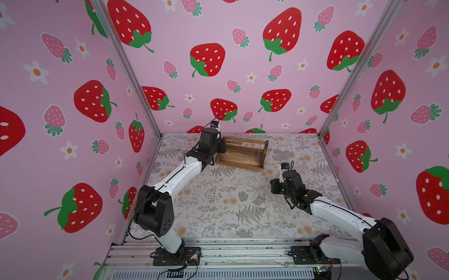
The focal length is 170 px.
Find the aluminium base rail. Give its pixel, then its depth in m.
(222, 259), 0.753 m
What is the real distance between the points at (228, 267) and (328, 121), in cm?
106.2
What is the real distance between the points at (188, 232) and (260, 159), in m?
0.576
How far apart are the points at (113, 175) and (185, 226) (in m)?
0.419
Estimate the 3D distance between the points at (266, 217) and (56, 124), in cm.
90.9
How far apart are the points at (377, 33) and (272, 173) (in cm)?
82.4
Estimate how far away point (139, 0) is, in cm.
71.1
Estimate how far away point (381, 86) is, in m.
0.779
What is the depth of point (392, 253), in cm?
42.9
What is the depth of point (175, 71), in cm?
93.1
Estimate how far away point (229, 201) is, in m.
0.920
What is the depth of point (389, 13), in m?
0.713
